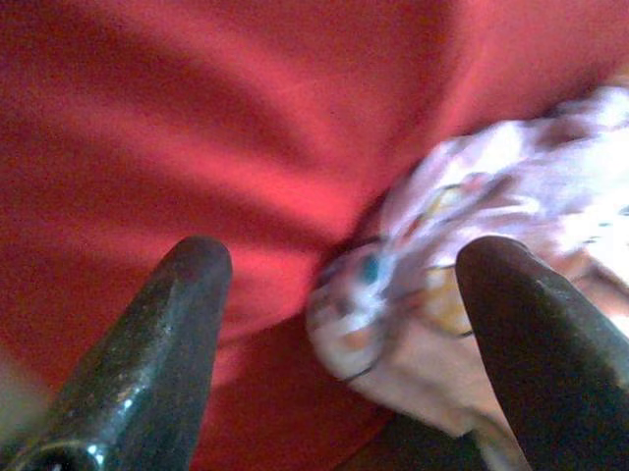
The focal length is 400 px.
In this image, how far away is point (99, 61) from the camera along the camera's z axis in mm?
99

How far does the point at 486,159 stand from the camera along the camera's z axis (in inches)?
15.38

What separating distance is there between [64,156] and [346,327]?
262mm

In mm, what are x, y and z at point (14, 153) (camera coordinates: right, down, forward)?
(-82, -22, 108)

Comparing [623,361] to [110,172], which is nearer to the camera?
[623,361]

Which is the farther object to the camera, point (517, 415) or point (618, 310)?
point (618, 310)

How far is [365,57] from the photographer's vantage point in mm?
153

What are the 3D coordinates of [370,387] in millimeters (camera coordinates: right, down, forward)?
(51, 145, 369)

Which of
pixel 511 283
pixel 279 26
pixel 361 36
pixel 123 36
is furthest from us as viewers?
pixel 361 36

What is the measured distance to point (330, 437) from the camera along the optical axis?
52.7cm

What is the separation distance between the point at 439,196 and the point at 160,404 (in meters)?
0.332

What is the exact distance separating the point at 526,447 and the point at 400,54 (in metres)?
0.147

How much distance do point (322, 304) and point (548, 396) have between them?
0.282 meters

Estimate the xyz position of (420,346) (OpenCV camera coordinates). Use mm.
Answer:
(87, 95, 327)

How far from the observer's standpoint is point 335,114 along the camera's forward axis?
0.174m

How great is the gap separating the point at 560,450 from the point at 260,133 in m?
0.129

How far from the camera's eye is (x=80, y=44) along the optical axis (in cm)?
9.4

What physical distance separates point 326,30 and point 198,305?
0.103 meters

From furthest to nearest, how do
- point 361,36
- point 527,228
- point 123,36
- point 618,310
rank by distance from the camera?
point 527,228
point 618,310
point 361,36
point 123,36

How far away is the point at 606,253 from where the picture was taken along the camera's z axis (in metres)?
0.301

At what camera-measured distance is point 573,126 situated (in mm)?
435

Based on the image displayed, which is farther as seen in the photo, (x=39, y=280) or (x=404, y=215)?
(x=404, y=215)

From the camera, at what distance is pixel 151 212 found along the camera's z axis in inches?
5.80
